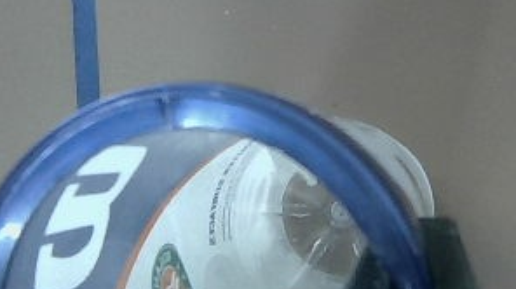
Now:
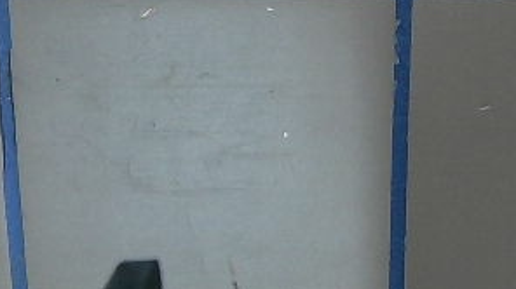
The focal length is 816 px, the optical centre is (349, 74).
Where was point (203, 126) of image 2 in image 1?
out of view
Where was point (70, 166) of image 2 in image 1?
out of view
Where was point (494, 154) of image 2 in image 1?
out of view
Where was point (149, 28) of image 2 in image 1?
out of view
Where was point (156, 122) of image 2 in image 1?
out of view
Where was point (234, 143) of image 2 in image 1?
out of view
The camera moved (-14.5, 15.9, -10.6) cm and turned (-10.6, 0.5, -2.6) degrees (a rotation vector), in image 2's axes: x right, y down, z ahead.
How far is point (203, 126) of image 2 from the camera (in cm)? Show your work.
Match in image 1: out of view, so can't triangulate
Estimated depth ≈ 49.1 cm
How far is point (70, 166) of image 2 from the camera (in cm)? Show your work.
Match in image 1: out of view, so can't triangulate
Estimated depth ≈ 49.6 cm
